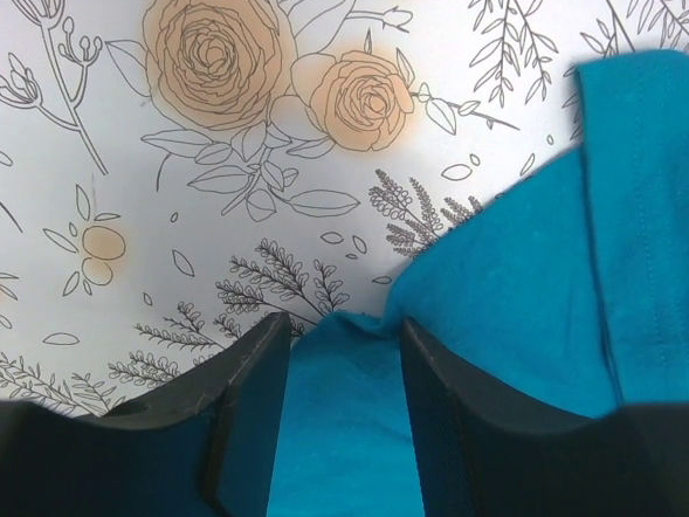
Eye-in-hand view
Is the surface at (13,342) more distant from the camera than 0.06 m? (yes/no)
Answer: yes
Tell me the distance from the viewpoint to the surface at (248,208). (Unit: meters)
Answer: Estimated at 0.137 m.
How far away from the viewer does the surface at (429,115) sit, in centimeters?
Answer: 13.0 cm, roughly.
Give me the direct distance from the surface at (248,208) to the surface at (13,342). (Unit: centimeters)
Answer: That's roughly 9.2 cm.
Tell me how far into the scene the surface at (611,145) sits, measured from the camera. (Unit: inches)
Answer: Approximately 5.2 in.
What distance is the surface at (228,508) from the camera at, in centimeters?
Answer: 7.7 cm from the camera.
